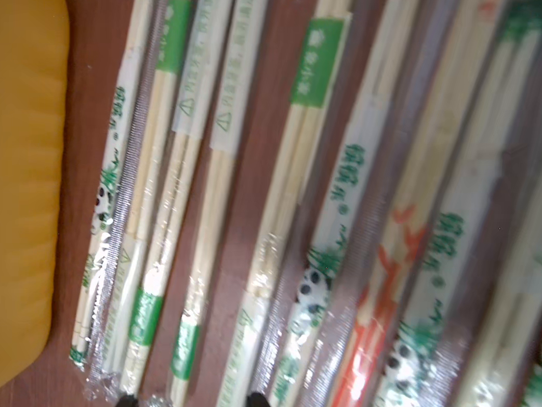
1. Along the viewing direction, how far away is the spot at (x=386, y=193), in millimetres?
130 millimetres
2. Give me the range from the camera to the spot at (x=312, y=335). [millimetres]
140 millimetres
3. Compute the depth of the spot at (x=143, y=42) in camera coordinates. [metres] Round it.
0.14 metres
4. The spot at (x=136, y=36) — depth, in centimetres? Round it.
15 centimetres
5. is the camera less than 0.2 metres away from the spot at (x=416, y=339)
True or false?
true
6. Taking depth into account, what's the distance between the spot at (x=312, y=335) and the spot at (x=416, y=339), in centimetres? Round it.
3 centimetres
